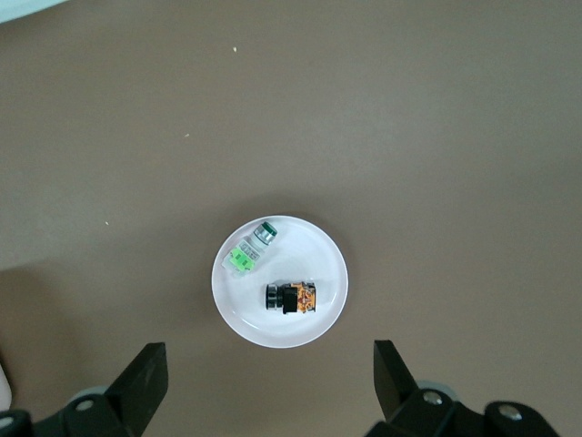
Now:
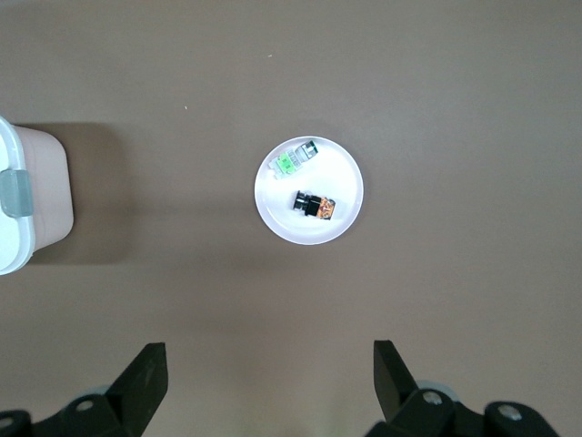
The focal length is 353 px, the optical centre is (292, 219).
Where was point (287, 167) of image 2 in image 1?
[244, 263]
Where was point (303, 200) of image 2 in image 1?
[275, 297]
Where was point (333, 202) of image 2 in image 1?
[312, 288]
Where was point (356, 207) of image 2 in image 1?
[343, 283]
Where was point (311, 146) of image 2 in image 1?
[265, 229]
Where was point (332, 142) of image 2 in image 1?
[290, 217]
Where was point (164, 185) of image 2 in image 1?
[108, 319]
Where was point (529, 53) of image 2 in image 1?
[496, 43]
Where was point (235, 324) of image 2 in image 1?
out of view
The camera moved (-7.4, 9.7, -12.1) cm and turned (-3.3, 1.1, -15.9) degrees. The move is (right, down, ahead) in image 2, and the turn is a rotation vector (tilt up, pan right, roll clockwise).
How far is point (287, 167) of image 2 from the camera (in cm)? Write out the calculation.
In image 1: (244, 263)
Lens distortion: small
With the camera's turn undone = (244, 263) rotated by (3.3, -1.1, 15.9) degrees = (230, 227)
Disparity in y = 227 - 167 = 60 px
Pixels from centre = 227 - 219 = 8 px
Depth = (focal length × move down - pixels from centre × move ahead) / disparity = (353 × 9.7 - 8 × (-12.1)) / 60 = (3424.1 - (-96.8)) / 60 = 3520.9 / 60 = 58.7 cm
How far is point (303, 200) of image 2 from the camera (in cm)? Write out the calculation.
In image 1: (275, 297)
Lens distortion: small
With the camera's turn undone = (275, 297) rotated by (3.3, -1.1, 15.9) degrees = (251, 268)
Disparity in y = 268 - 200 = 68 px
Pixels from centre = 268 - 219 = 49 px
Depth = (focal length × move down - pixels from centre × move ahead) / disparity = (353 × 9.7 - 49 × (-12.1)) / 68 = (3424.1 - (-592.9)) / 68 = 4017 / 68 = 59.1 cm
